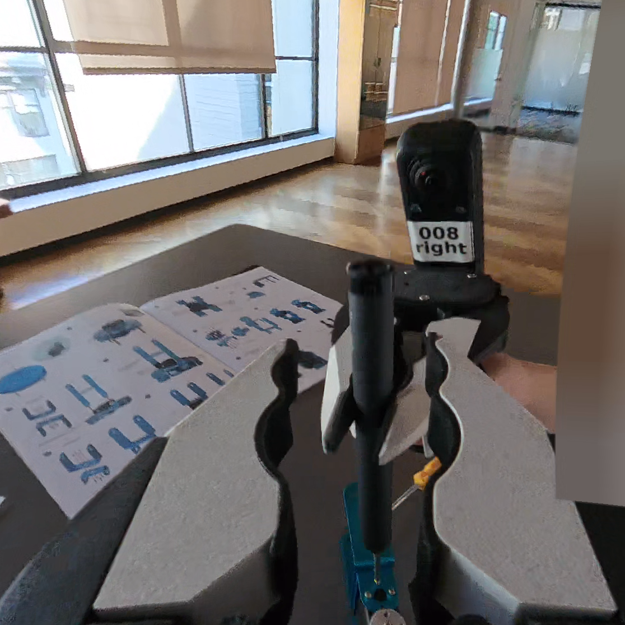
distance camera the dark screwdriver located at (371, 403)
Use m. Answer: 0.176 m.
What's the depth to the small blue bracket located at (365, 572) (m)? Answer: 0.249 m.
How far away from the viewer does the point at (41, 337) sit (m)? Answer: 0.564 m.
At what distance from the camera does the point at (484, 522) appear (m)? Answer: 0.067 m.
